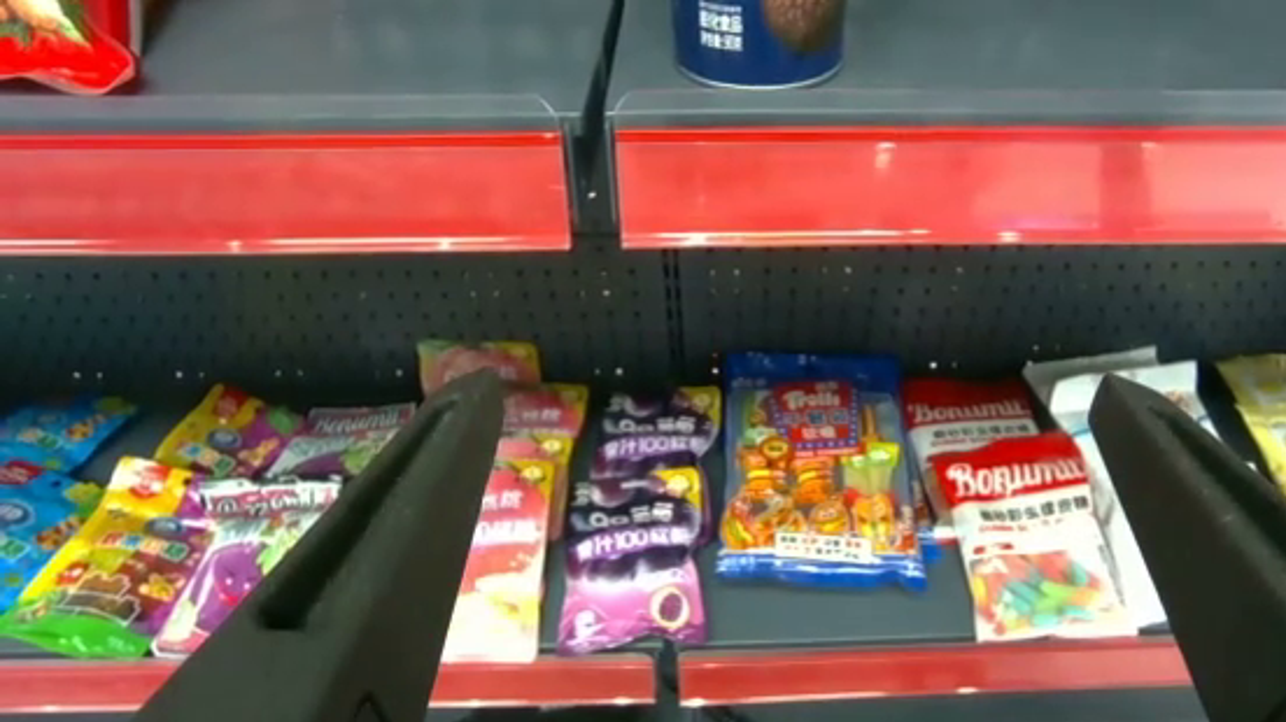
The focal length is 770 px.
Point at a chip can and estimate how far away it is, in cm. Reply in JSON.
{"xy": [758, 45], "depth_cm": 26.2}
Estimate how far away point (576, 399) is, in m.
0.717
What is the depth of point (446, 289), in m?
0.674
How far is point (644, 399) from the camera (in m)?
0.712
